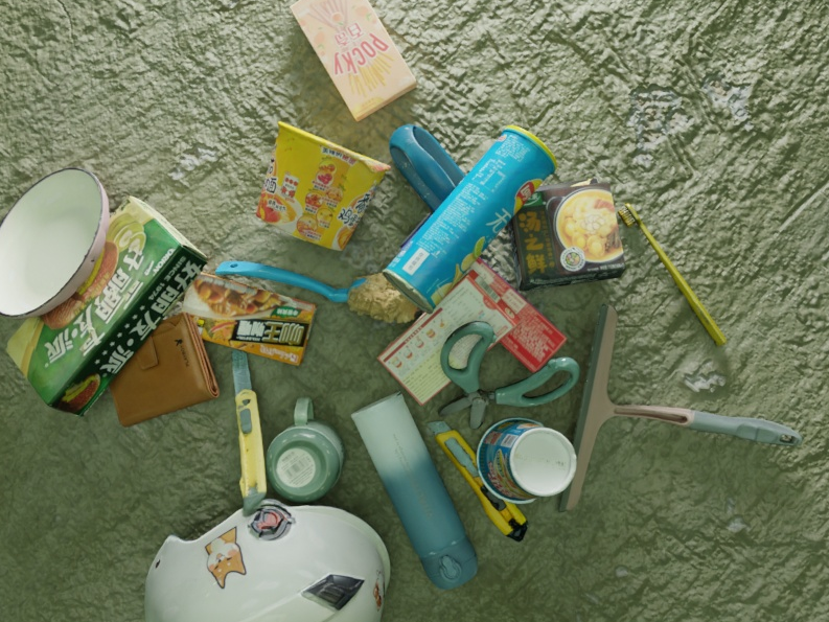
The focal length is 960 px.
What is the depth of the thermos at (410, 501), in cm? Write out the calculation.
Opposite edges: (375, 402), (461, 585)
Real span parallel to the image plane ≈ 22.8 cm
Apparent span = √((461 − 375)² + (585 − 402)²) = 202 px
Depth = focal length × real span ÷ apparent span = 960 × 22.8 ÷ 202 = 108.4 cm
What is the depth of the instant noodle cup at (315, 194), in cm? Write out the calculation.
Opposite edges: (278, 123), (390, 168)
Real span parallel to the image plane ≈ 13.6 cm
Apparent span = √((390 − 278)² + (168 − 123)²) = 121 px
Depth = focal length × real span ÷ apparent span = 960 × 13.6 ÷ 121 = 107.9 cm
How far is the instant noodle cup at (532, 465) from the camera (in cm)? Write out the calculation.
Opposite edges: (476, 460), (577, 460)
Real span parallel to the image plane ≈ 10.9 cm
Apparent span = 577 − 476 = 101 px
Depth = focal length × real span ÷ apparent span = 960 × 10.9 ÷ 101 = 103.6 cm
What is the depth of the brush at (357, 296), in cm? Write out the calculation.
Opposite edges: (223, 261), (414, 316)
Real span parallel to the image plane ≈ 23.0 cm
Apparent span = √((414 − 223)² + (316 − 261)²) = 199 px
Depth = focal length × real span ÷ apparent span = 960 × 23.0 ÷ 199 = 111.0 cm
